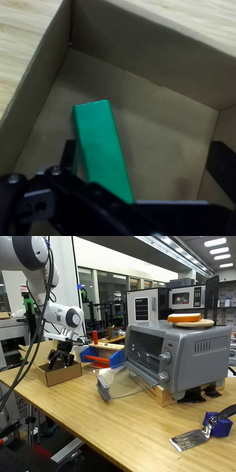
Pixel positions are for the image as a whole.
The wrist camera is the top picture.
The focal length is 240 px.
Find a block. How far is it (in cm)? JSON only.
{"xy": [102, 147], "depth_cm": 17.1}
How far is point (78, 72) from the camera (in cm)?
19.6
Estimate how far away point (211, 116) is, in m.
0.207
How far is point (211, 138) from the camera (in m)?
0.204
